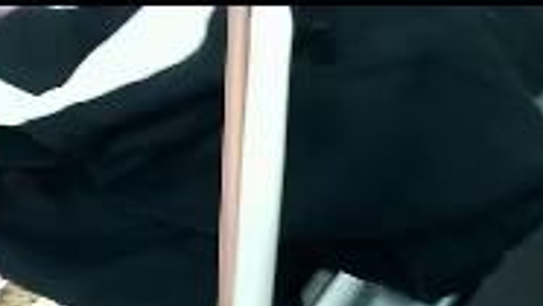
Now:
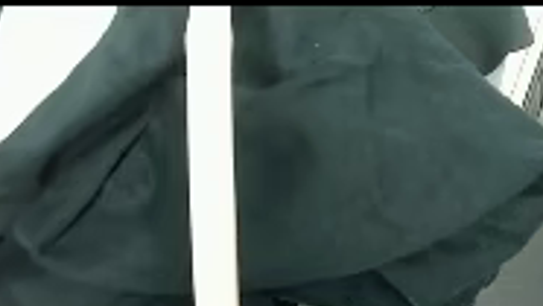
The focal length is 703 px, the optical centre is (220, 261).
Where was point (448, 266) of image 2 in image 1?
[449, 248]
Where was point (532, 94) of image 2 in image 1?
out of view
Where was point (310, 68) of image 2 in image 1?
[367, 55]
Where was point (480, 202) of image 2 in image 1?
[487, 195]
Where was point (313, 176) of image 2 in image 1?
[348, 149]
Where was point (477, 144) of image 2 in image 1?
[497, 145]
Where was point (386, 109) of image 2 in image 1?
[426, 102]
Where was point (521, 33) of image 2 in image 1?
out of view
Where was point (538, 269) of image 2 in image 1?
out of view
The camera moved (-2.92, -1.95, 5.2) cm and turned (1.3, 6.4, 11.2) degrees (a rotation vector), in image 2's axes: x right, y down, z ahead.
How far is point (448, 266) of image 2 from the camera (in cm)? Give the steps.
Same point in image 1: (449, 248)
Lens distortion: small
Without the rotation = (449, 248) rotated by (-1.3, -6.4, -11.2) degrees = (360, 229)
Disparity in x = 360 - 448 = -88 px
Pixels from centre = 360 - 220 = 140 px
Depth = (focal length * move right - pixels from centre * move ahead) / disparity = (703 * (-2.92) - 140 * 5.2) / (-88) = (-2052.76 - 728) / (-88) = -2780.76 / (-88) = 31.6 cm
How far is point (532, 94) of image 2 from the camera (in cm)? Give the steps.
Same point in image 1: out of view, so can't triangulate
Depth ~ 44.0 cm
